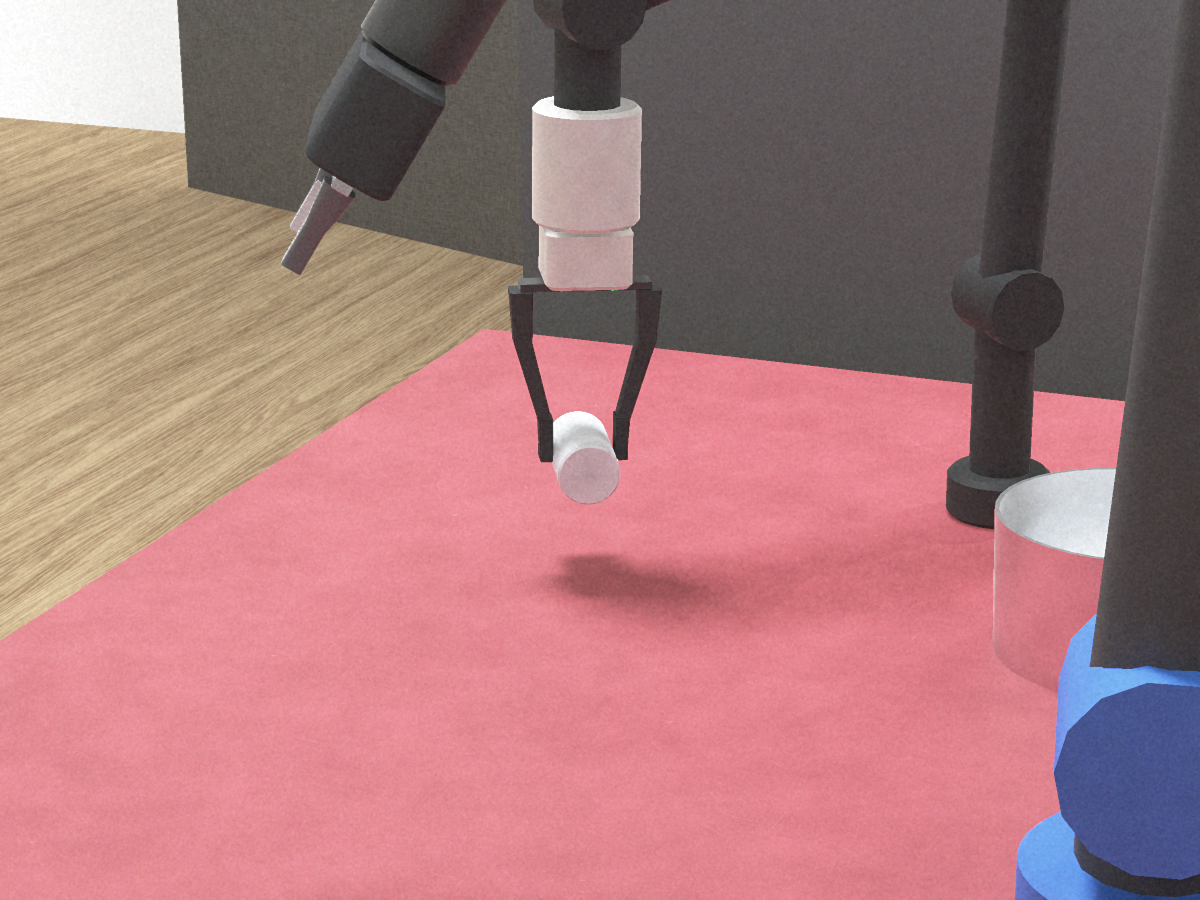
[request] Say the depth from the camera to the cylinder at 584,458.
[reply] 1.77 m
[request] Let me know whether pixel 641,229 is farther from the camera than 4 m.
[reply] No
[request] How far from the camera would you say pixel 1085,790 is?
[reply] 1.30 m
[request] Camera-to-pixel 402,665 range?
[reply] 1.69 m
